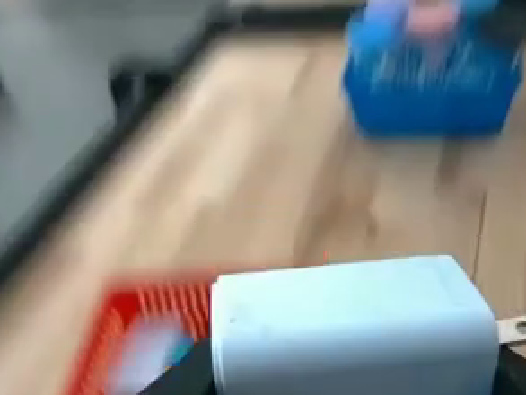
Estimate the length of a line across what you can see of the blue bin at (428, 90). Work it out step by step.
True size ≈ 14.1 cm
Edge pixels: (345, 74), (515, 93)
Size in the image = √((515 − 345)² + (93 − 74)²) = 171 px
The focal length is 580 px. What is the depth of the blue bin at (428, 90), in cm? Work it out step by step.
Depth = focal length × true size ÷ size in the image = 580 × 14.1 ÷ 171 = 47.8 cm
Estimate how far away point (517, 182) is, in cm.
46.7
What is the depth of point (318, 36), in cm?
70.5
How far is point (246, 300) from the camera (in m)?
0.093
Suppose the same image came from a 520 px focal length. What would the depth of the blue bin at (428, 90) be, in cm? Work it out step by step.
Depth = focal length × true size ÷ size in the image = 520 × 14.1 ÷ 171 = 42.9 cm
